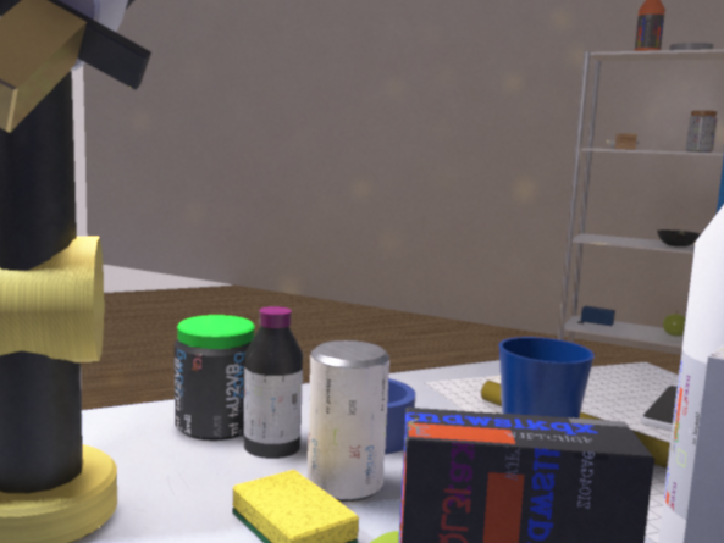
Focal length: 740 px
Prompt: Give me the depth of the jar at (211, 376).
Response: 699 millimetres

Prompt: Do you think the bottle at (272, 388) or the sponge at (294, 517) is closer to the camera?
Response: the sponge

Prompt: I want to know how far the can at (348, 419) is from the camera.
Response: 597 millimetres

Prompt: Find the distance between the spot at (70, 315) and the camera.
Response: 500 millimetres

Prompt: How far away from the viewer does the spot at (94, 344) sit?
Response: 515 millimetres

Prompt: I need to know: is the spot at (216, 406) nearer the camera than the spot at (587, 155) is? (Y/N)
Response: Y

